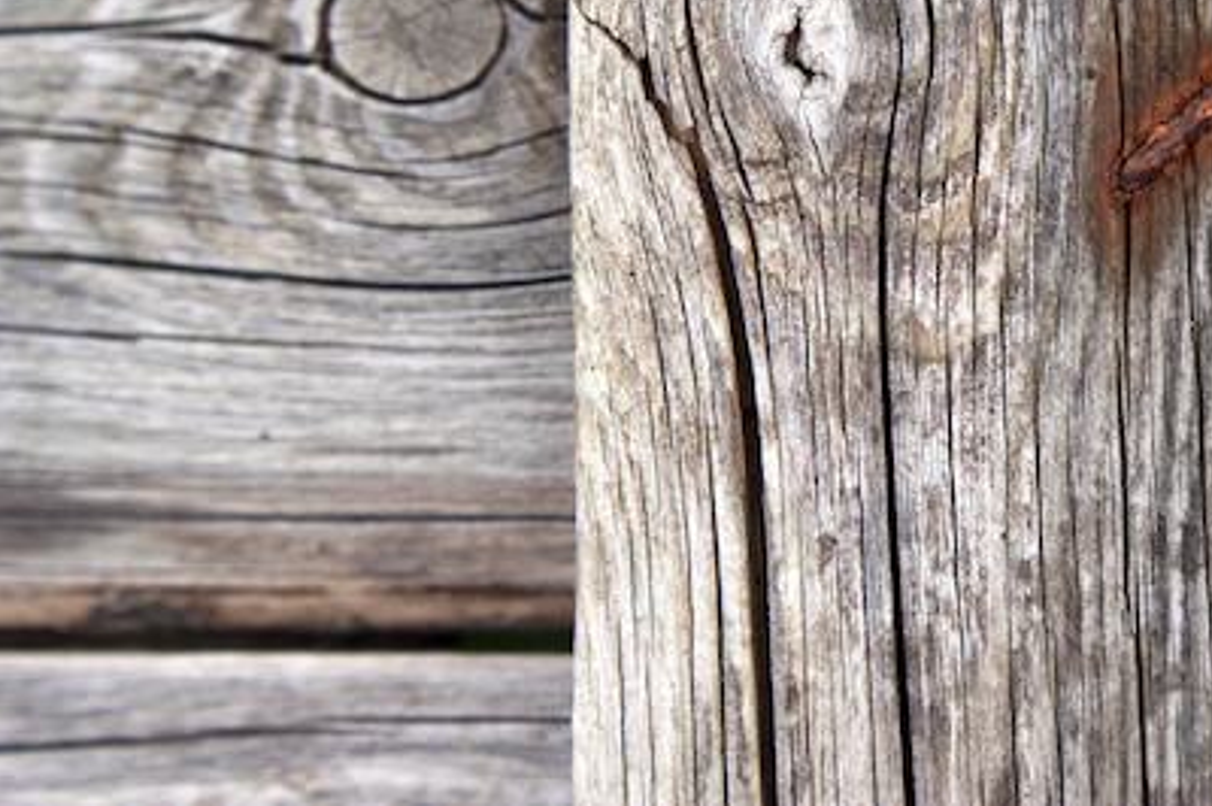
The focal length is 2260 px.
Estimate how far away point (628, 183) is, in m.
0.224
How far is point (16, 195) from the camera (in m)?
0.281
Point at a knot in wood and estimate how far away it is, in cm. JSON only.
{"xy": [413, 25], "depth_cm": 27.3}
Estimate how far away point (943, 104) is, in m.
0.219
